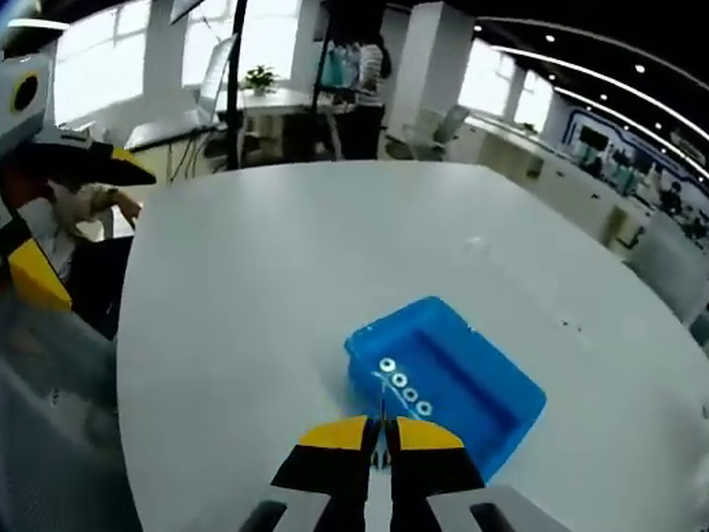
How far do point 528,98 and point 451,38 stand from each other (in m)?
2.782

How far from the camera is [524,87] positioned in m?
4.102

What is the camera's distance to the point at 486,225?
0.583m

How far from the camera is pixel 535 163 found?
3.125 meters

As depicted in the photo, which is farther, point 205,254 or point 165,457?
point 205,254

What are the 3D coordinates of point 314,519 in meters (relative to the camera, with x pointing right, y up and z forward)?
(-0.010, -0.053, 0.043)

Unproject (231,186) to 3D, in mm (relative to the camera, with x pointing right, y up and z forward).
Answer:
(-271, 174, 573)

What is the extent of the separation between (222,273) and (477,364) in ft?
1.081

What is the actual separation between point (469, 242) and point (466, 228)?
0.057 meters

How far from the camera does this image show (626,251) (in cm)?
250.6

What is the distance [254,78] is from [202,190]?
8.380 ft

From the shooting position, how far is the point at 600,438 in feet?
0.673

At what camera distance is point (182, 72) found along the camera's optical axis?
8.499ft

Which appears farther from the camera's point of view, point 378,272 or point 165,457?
point 378,272

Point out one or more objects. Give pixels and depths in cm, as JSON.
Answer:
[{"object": "blue container", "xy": [476, 400], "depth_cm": 25.4}]

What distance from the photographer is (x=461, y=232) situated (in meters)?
0.536

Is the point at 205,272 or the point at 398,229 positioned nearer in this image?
the point at 205,272

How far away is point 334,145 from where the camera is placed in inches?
83.71
